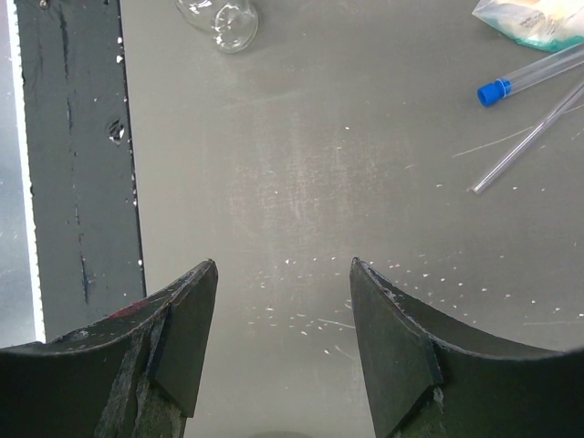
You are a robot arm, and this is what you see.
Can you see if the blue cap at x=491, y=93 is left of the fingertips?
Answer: no
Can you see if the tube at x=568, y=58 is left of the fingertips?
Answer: no
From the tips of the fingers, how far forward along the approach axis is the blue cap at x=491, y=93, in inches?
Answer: 5.2 inches
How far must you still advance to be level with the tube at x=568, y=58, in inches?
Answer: 5.8 inches
